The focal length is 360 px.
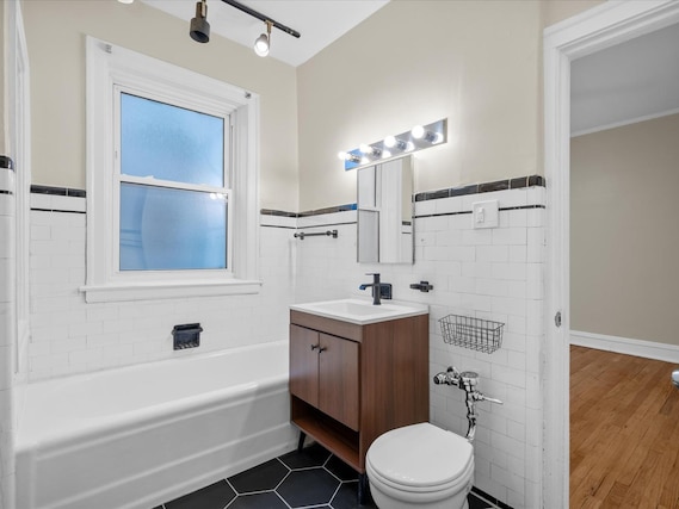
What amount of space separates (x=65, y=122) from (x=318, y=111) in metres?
1.65

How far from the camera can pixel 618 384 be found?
3047 millimetres

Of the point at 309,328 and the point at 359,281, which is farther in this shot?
the point at 359,281

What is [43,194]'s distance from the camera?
6.72ft

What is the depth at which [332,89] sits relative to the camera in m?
2.73

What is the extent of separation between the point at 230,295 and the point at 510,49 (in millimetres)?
2337

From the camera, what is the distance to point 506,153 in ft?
5.46

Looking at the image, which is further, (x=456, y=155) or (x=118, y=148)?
(x=118, y=148)

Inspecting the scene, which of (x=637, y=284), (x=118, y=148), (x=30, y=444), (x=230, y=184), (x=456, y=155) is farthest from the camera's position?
(x=637, y=284)

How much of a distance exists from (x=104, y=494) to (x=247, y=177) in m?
2.09

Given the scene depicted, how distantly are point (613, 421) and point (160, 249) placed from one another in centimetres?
340

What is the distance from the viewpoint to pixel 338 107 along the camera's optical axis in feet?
8.76

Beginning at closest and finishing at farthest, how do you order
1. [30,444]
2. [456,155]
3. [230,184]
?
[30,444], [456,155], [230,184]

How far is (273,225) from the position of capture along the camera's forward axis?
9.71ft

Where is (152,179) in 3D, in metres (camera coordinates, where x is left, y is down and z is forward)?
(1.31, -0.53, 2.54)

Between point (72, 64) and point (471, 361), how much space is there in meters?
2.81

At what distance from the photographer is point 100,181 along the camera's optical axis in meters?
2.23

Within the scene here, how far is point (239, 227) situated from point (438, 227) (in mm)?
1627

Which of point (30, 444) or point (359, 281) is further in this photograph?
point (359, 281)

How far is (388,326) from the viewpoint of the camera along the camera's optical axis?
178cm

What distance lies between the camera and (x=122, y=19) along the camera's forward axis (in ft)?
7.49

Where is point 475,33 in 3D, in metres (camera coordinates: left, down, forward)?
(-0.70, -1.13, 1.80)

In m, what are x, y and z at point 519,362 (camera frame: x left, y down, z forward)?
(-0.83, 0.50, 1.60)
